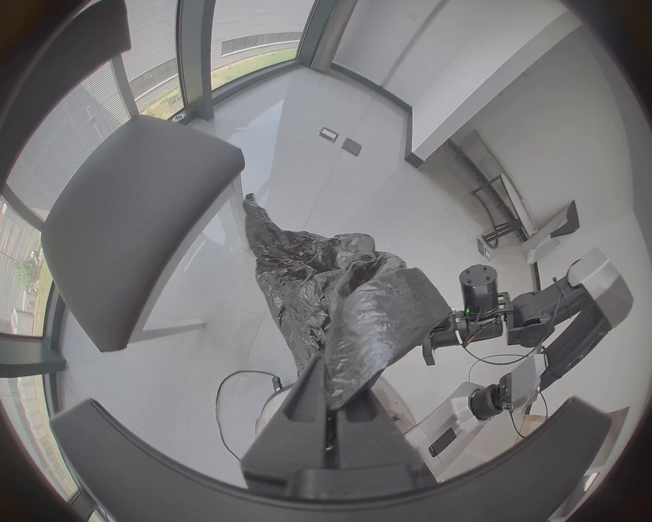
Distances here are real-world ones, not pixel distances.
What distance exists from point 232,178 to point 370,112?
5.615ft

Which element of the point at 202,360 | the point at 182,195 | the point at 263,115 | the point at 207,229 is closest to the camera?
the point at 182,195

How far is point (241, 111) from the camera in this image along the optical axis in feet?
2.653

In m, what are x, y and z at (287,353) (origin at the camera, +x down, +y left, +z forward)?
(0.333, 0.141, 0.590)

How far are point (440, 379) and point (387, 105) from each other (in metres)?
2.557

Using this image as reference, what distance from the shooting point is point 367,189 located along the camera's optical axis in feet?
3.106

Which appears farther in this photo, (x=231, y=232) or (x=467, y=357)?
(x=467, y=357)

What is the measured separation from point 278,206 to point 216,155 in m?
0.508

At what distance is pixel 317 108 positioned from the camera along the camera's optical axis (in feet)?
3.416

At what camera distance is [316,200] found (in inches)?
31.69

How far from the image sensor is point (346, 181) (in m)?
0.907

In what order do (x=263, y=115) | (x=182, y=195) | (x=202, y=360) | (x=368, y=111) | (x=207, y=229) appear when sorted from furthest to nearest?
(x=368, y=111) > (x=263, y=115) > (x=207, y=229) > (x=202, y=360) > (x=182, y=195)

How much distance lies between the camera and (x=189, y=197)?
0.200 m

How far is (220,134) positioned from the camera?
2.379 feet

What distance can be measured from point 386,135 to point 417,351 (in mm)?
1585

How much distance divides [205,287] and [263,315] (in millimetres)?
232

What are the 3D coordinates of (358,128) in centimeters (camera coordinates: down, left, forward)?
(-100.6, -24.5, 112.0)

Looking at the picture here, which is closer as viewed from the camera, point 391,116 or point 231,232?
point 231,232

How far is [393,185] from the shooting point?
3.424 ft

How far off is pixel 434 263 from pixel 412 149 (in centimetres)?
91.9

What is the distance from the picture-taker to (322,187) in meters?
0.840

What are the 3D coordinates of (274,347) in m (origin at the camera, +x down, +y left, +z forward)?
(0.304, 0.185, 0.580)
